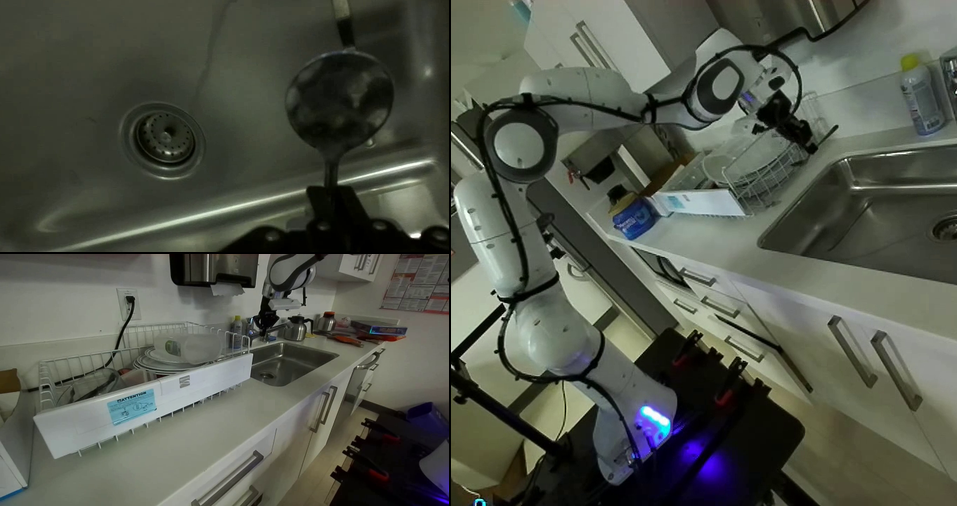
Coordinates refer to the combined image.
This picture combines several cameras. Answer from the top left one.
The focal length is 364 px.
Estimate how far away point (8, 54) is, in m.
0.421
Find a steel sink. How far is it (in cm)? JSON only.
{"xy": [250, 140], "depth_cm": 47.3}
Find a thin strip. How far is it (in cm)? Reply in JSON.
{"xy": [340, 11], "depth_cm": 38.0}
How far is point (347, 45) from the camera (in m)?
0.399
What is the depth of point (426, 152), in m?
0.433
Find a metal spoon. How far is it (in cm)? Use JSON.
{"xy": [339, 100], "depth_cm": 15.6}
